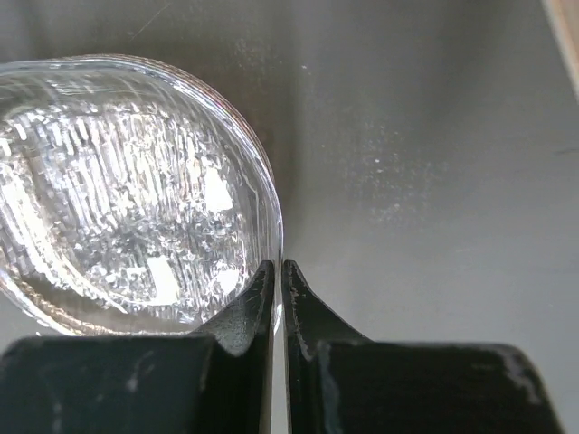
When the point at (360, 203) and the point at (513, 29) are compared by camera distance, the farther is the point at (360, 203).
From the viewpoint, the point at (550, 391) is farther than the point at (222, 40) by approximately 9 centimeters.
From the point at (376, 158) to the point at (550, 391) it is 21 centimeters.
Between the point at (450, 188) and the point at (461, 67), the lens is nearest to the point at (461, 67).
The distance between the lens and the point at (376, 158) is 17 centimeters.
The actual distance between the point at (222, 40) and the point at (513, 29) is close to 12 centimeters.
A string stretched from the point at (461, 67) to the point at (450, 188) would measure 5 centimeters.
